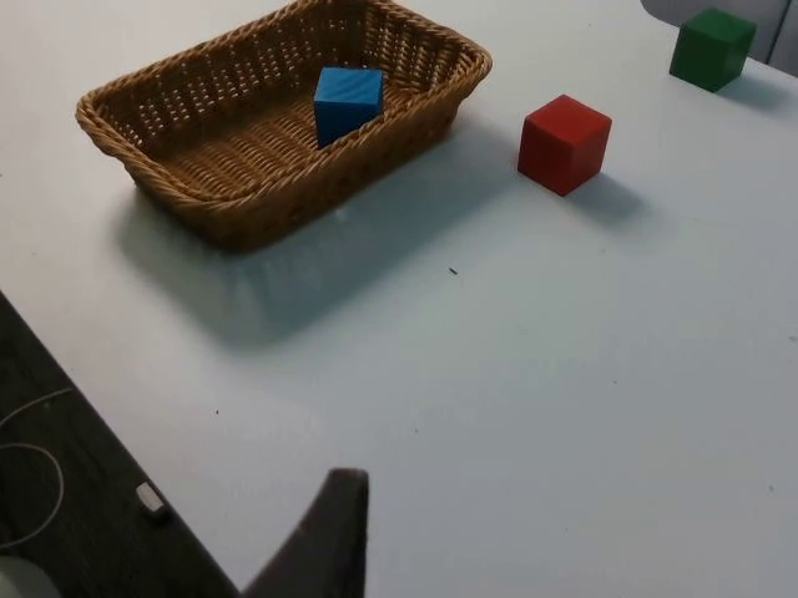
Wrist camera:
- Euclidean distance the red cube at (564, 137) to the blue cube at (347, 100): 6.6 inches
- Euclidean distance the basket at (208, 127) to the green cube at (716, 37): 17.8 inches
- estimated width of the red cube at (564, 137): 2.9 inches
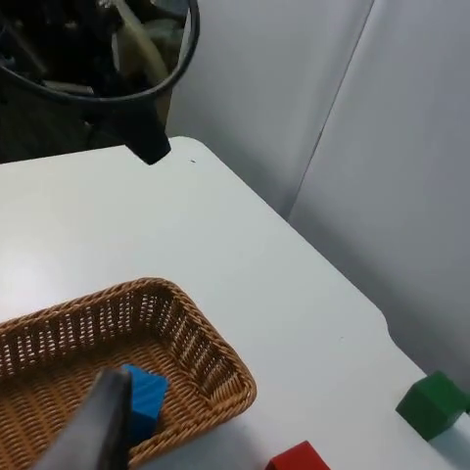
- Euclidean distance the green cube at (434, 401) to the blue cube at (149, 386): 12.7 inches
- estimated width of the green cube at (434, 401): 2.7 inches
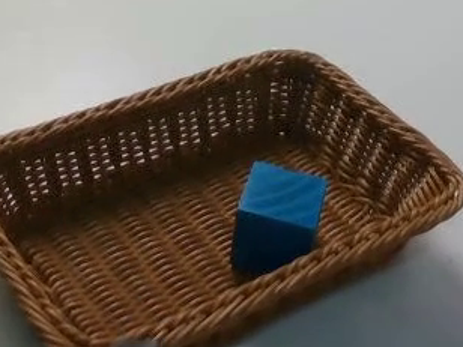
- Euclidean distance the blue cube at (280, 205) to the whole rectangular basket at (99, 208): 5.3 inches
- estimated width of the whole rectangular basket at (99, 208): 7.1 inches
